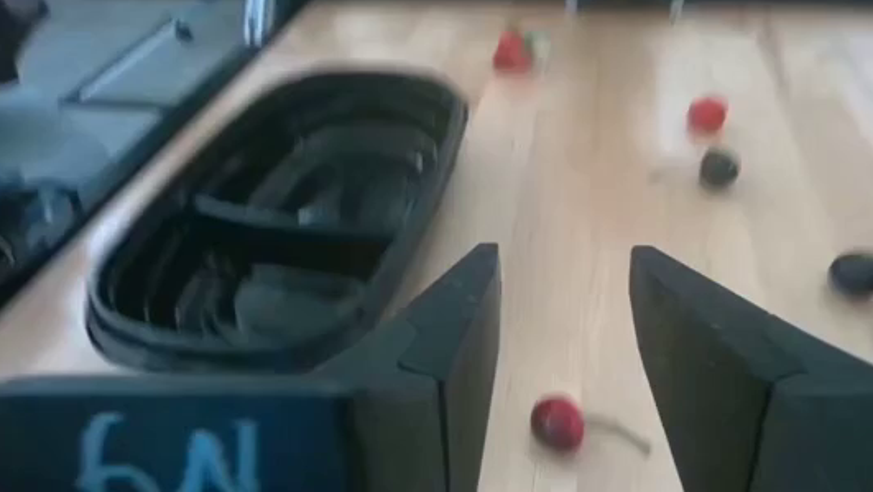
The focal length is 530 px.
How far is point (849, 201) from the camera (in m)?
0.340
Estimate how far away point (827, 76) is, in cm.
45.1
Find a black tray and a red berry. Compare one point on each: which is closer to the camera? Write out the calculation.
Black tray: at (250, 277), depth ≈ 30.6 cm
Red berry: at (556, 418), depth ≈ 22.9 cm
Comparison: 22.9 < 30.6
Closer to the camera: red berry
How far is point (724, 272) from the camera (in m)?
0.304
